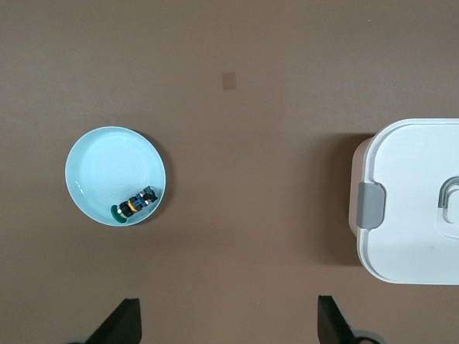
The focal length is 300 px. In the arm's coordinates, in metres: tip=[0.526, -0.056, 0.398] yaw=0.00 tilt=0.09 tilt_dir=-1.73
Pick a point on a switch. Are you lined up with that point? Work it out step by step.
Switch: at (137, 202)
Spot straight below the gripper: (247, 183)
Gap right in the image ~ -0.196 m
Gap up in the image ~ -0.026 m
Image right, in the arm's axes = (cos(yaw), sin(yaw)) = (cos(0.00), sin(0.00)) = (1.000, 0.000)
Image up, in the arm's axes = (-sin(yaw), cos(yaw)) = (0.000, 1.000)
Move = gap right * image right + gap up * image up = -0.196 * (1.000, 0.000) + (-0.026) * (0.000, 1.000) = (-0.196, -0.026) m
New position = tip + move = (0.526, -0.056) + (-0.196, -0.026) = (0.330, -0.082) m
Length of the move = sqrt((-0.196)**2 + (-0.026)**2) = 0.198 m
Lined up (within 0.02 m)? 0.198 >= 0.02, so no
